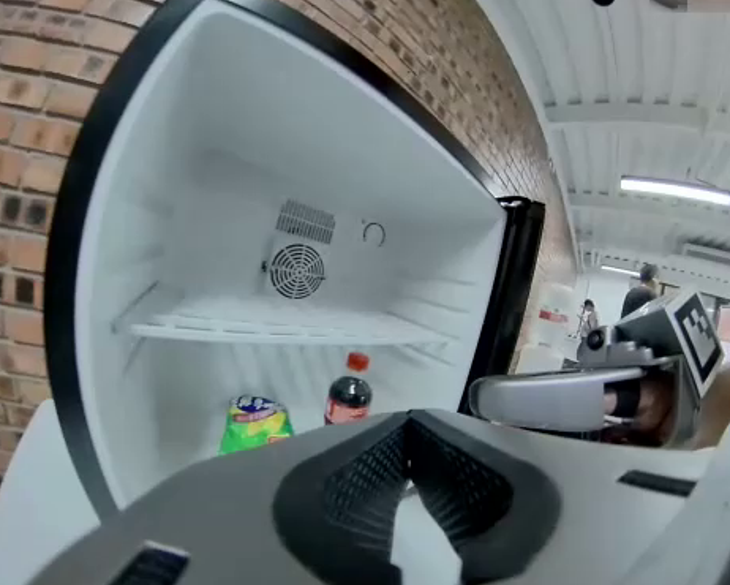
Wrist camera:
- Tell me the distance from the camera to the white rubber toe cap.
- Not in frame.
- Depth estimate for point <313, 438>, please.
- Approximately 8.0 centimeters.
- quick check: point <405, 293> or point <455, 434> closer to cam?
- Point <455, 434>.
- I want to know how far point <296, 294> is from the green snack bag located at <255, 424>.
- Approximately 18.5 centimeters.
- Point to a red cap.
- <357, 361>
